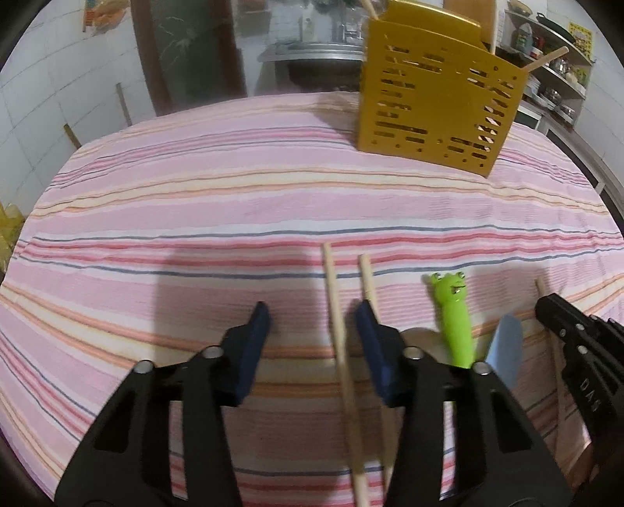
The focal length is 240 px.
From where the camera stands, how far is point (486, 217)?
0.16 metres

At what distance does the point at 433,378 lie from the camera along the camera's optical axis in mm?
62

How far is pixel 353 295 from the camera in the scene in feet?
0.41

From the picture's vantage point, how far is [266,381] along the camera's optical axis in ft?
0.33

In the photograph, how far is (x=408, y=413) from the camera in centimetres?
5.2

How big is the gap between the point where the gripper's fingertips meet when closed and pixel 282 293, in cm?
1.9

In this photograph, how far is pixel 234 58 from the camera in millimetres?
1026

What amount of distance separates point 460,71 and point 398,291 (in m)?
0.18

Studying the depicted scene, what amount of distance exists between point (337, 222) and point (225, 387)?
119 mm

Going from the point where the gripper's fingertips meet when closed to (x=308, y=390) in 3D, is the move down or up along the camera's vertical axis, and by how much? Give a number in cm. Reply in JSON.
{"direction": "down", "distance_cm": 3.1}

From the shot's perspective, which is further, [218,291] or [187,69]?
[187,69]

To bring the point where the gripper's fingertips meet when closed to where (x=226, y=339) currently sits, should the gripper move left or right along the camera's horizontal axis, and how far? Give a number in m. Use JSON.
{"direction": "left", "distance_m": 0.033}

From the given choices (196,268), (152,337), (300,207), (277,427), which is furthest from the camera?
(300,207)

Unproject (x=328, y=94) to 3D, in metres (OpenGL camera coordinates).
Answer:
(0.023, 0.218, -0.291)

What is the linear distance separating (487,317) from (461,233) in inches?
2.49

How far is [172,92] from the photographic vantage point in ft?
3.67

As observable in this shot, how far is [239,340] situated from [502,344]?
0.13 m

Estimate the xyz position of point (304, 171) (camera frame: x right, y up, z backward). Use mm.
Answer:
(-7, 62, -188)

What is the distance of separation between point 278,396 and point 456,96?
247 mm

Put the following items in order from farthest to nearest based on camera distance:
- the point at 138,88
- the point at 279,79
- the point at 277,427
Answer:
1. the point at 138,88
2. the point at 279,79
3. the point at 277,427

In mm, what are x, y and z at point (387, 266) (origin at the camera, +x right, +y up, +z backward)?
(44, -11, -135)

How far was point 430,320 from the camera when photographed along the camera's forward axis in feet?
0.38

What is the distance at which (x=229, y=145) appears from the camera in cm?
21.6

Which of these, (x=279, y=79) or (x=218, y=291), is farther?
(x=279, y=79)

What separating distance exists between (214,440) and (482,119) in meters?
0.27

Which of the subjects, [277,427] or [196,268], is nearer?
[277,427]

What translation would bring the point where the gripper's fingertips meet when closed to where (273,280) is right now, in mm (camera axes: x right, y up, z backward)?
(-21, 17, -2)
